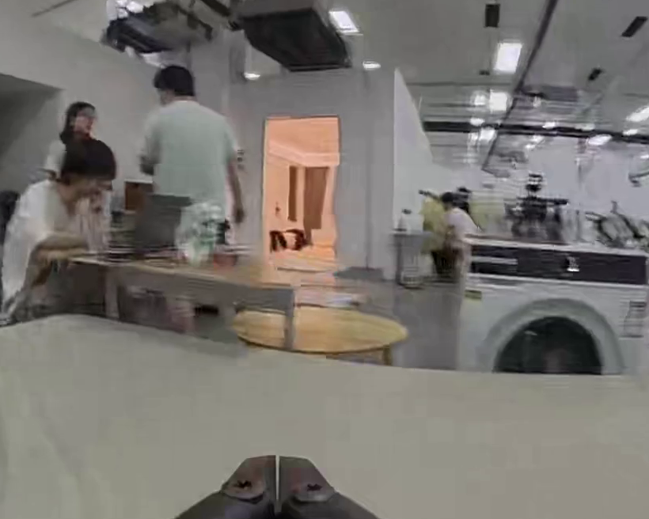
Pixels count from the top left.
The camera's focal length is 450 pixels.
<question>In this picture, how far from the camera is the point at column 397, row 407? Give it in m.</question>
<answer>~0.77 m.</answer>
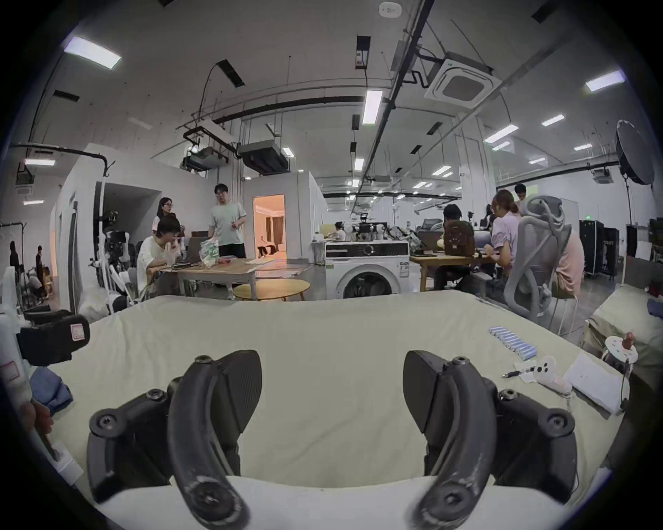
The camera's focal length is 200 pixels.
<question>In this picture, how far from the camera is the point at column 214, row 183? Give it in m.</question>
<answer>~5.24 m.</answer>
